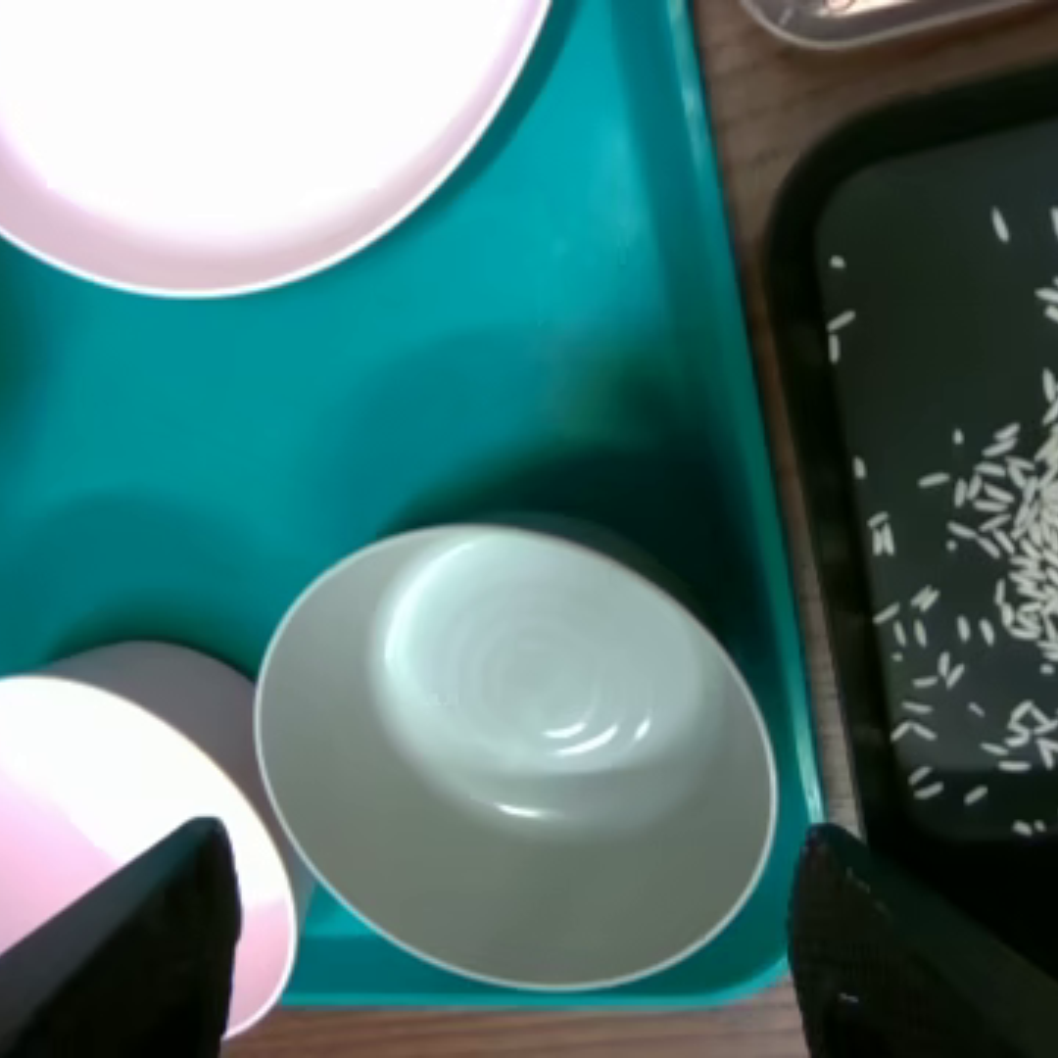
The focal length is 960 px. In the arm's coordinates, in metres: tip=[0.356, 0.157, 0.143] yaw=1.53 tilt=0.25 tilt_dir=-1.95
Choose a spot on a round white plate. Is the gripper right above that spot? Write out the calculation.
Round white plate: at (195, 142)
Where the gripper would land: (656, 469)
Error right in the image ≈ -0.113 m
Error up in the image ≈ 0.073 m
Image right, in the arm's axes = (cos(yaw), sin(yaw)) = (cos(1.53), sin(1.53)) = (0.041, 0.999)
Image up, in the arm's axes = (-sin(yaw), cos(yaw)) = (-0.999, 0.041)
Move = error right × image right + error up × image up = -0.113 × (0.041, 0.999) + 0.073 × (-0.999, 0.041) = (-0.078, -0.110) m
Goal = tip + move = (0.356, 0.157) + (-0.078, -0.110) = (0.278, 0.047) m
Distance to move = √((-0.078)² + (-0.110)²) = 0.135 m
Lined up (within 0.02 m)? 0.135 ≥ 0.02, so no
